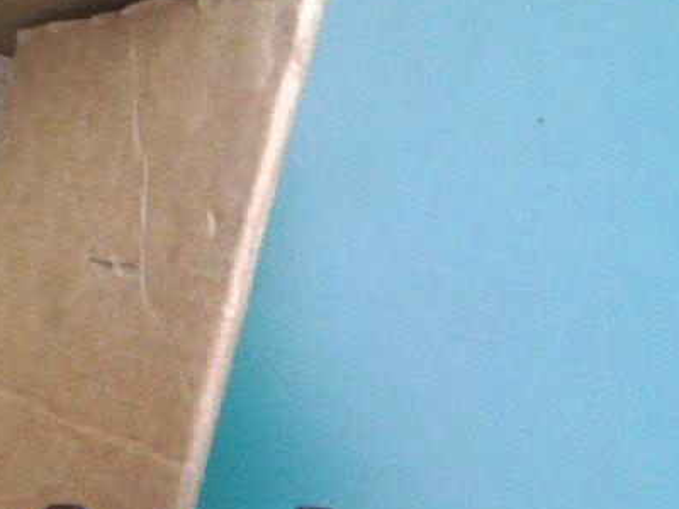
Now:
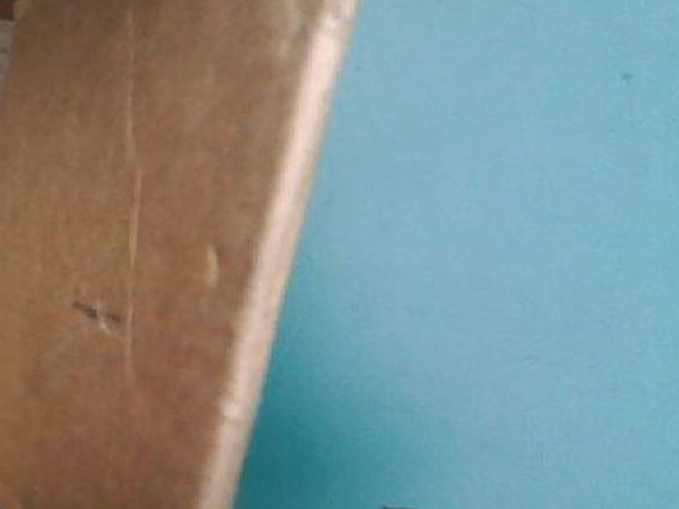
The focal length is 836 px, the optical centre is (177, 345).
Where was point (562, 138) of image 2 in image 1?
[489, 167]
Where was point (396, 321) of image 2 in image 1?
[353, 309]
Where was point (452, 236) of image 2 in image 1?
[399, 242]
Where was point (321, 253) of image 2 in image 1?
[294, 253]
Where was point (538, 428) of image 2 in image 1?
[467, 400]
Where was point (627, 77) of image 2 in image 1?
[541, 120]
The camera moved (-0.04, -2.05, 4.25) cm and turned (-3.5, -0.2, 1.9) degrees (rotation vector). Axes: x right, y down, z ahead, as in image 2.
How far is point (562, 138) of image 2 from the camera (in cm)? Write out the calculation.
In image 1: (489, 167)
Lens distortion: small
With the camera's turn undone = (489, 167) rotated by (3.5, 0.2, -1.9) degrees = (490, 102)
Parallax in x = 490 - 562 = -72 px
Pixels from centre = 490 - 177 = 313 px
Depth = (focal length × move right - pixels from centre × move ahead) / parallax = (836 × (-0.04) - 313 × 4.25) / (-72) = (-33.44 - 1330.25) / (-72) = -1363.69 / (-72) = 18.9 cm
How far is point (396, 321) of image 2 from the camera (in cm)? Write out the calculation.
In image 1: (353, 309)
Lens distortion: small
With the camera's turn undone = (353, 309) rotated by (3.5, 0.2, -1.9) degrees = (355, 252)
Parallax in y = 252 - 321 = -69 px
Pixels from centre = 252 - 345 = -93 px
Depth = (focal length × move down - pixels from centre × move ahead) / parallax = (836 × (-2.05) - (-93) × 4.25) / (-69) = (-1713.8 - (-395.25)) / (-69) = -1318.55 / (-69) = 19.1 cm
